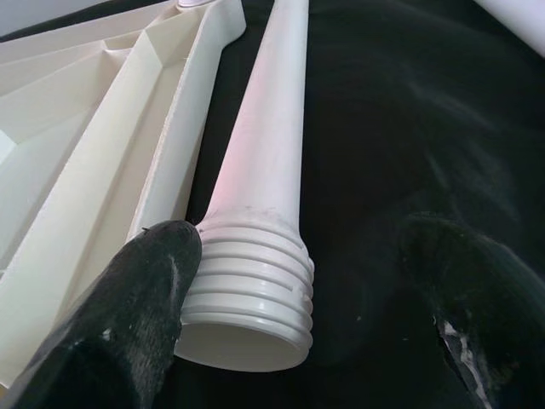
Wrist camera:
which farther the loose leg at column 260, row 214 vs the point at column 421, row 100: The point at column 421, row 100
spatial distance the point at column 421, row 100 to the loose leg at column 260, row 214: 13.2 cm
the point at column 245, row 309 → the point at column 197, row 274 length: 1.7 cm
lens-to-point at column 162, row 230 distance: 8.0 cm
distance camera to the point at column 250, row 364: 10.3 cm
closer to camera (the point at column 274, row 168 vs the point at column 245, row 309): The point at column 245, row 309
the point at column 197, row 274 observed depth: 9.2 cm
